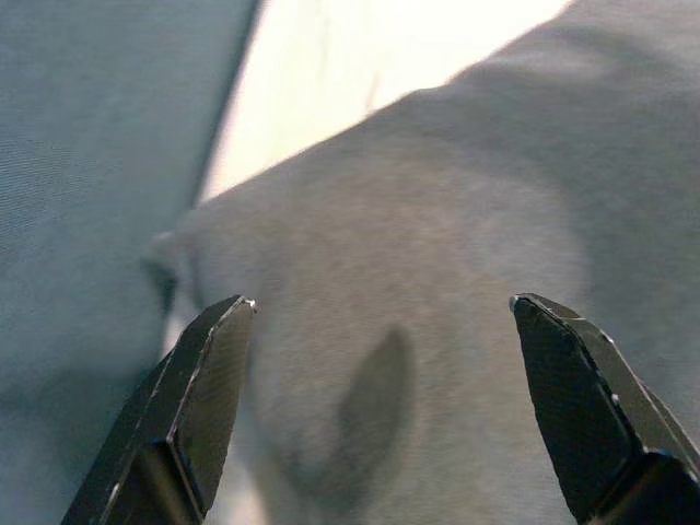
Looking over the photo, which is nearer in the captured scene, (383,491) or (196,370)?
(196,370)

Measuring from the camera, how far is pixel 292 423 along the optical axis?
0.471 ft

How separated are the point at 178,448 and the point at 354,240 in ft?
0.34

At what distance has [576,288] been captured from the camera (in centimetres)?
15.1

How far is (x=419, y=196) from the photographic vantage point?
0.562ft

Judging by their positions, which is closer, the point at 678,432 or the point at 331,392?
the point at 678,432

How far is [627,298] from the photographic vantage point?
5.84 inches

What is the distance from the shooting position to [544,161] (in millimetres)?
175

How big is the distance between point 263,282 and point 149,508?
102 mm

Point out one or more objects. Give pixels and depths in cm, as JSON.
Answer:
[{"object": "grey pillow", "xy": [438, 252], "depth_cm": 15.9}]

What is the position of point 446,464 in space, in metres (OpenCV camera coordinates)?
(0.028, 0.061, 0.133)

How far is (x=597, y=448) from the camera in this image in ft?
0.24

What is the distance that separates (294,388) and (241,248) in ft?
0.19

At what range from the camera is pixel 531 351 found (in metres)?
0.10

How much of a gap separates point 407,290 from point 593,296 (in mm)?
62

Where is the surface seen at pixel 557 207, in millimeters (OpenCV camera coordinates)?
(76, -20, 165)

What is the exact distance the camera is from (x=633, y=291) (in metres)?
0.15

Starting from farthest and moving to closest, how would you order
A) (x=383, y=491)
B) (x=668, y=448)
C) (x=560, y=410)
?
1. (x=383, y=491)
2. (x=560, y=410)
3. (x=668, y=448)
